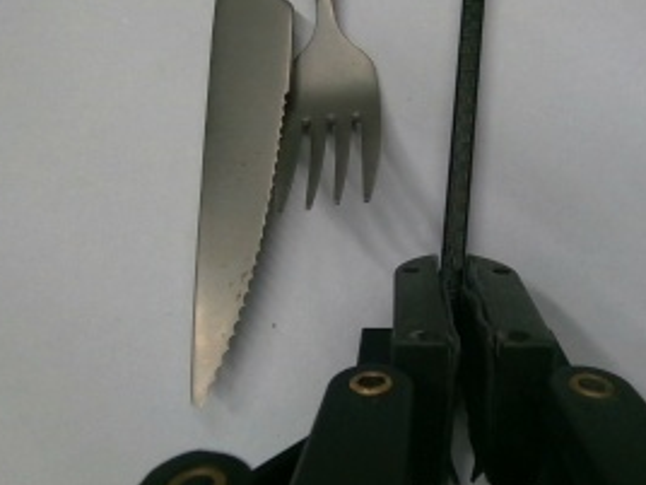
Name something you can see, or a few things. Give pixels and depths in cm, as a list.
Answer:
- fork [333,85]: 12.6 cm
- black chopstick [464,126]: 12.0 cm

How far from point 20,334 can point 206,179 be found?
0.05m

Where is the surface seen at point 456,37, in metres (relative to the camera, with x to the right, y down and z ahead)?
(0.034, -0.051, 0.129)

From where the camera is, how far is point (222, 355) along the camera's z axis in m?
0.10

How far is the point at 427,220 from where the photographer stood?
11.3 centimetres

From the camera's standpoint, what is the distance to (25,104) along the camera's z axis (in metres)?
0.14

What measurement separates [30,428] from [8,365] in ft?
0.05

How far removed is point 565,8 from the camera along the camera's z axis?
127 mm

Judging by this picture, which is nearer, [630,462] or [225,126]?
[630,462]

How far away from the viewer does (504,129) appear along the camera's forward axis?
4.65 inches

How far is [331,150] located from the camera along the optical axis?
0.12 m

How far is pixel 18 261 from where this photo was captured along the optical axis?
0.415ft

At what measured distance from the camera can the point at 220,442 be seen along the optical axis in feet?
0.34

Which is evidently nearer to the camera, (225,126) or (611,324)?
(611,324)

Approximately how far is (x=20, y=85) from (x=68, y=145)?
0.02 meters

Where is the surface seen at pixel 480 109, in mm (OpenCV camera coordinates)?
(37, -31, 121)
